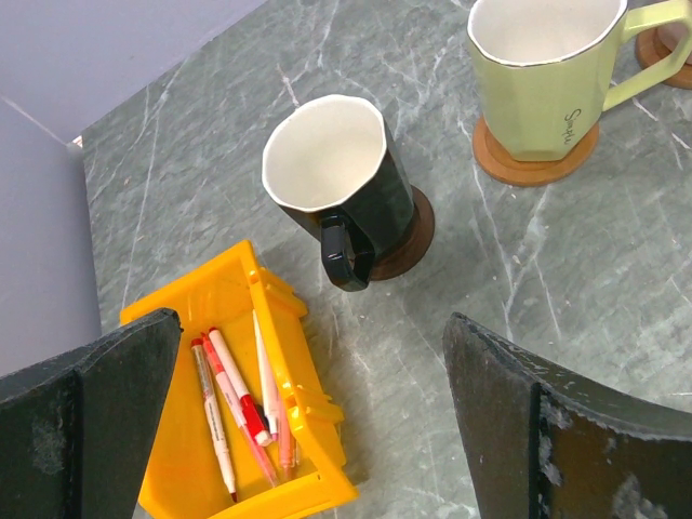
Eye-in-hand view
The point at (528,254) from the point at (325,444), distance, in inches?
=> They're about 7.5 inches apart.
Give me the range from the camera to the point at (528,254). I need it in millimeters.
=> Close to 336 millimeters.
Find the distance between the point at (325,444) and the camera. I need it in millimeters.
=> Its depth is about 285 millimeters.
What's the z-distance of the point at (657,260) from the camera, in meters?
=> Estimated at 0.304 meters.
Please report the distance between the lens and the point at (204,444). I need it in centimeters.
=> 34.8 centimeters.
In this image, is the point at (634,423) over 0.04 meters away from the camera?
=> yep
